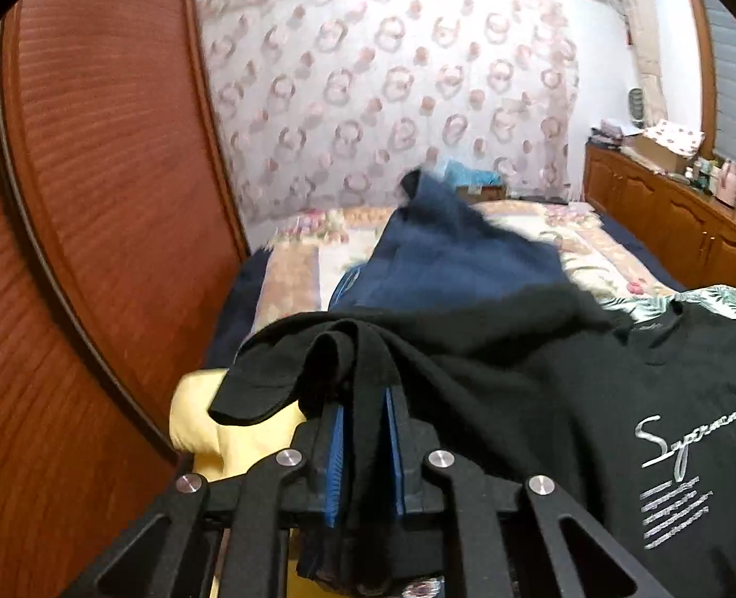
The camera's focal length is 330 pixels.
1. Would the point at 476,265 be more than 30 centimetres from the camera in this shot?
no
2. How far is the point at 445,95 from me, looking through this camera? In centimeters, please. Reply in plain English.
It's roughly 160.7 centimetres from the lens.
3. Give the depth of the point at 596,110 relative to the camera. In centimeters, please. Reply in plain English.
Roughly 150.9 centimetres from the viewpoint.
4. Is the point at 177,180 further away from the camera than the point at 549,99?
no
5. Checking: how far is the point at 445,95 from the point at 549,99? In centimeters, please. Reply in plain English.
I get 67.6 centimetres.
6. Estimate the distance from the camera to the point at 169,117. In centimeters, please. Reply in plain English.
I'd say 64.6 centimetres.
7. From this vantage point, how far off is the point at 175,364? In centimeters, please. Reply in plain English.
64.0 centimetres from the camera.
